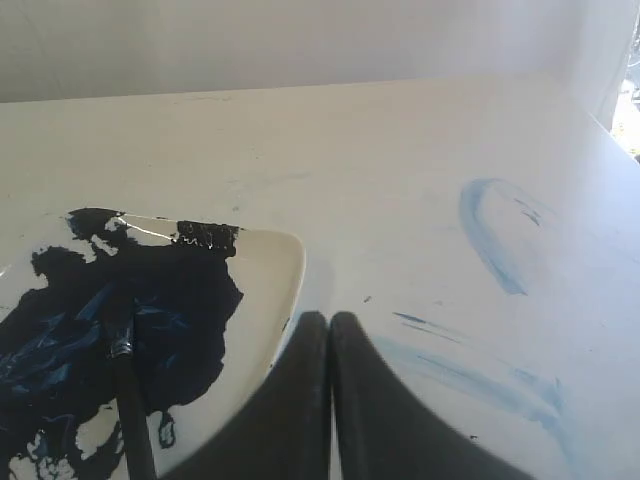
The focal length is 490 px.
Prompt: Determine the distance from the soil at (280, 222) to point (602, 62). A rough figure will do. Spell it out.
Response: No soil in view

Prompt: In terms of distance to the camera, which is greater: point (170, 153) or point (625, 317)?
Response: Point (170, 153)

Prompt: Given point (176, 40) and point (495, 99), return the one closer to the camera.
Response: Point (495, 99)

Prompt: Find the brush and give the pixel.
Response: (131, 400)

